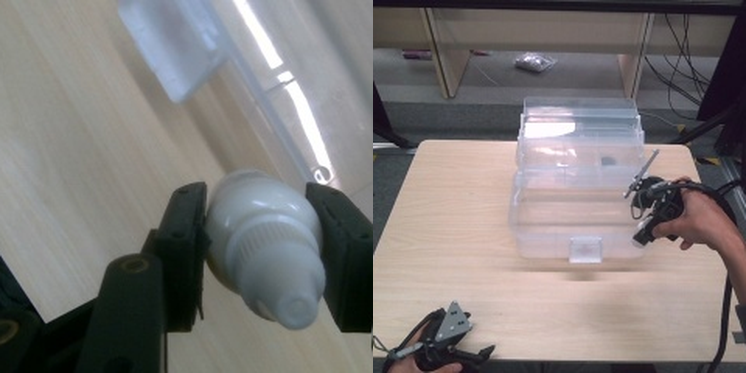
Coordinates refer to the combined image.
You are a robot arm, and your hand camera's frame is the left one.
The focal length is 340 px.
Which is farther away in this picture, the small white bottle located at (264, 240) or point (313, 47)?
Answer:
Point (313, 47).
Quick one: point (364, 38) or point (183, 35), which is farther out from the camera?
Answer:
Point (364, 38).
Distance of point (61, 325) from the lens?
Answer:
2.6 inches.
Work out how far point (294, 72) is from the camera's viewpoint.
Answer:
9.8 inches.
Camera distance of point (103, 229)?
Answer:
10.6 inches.
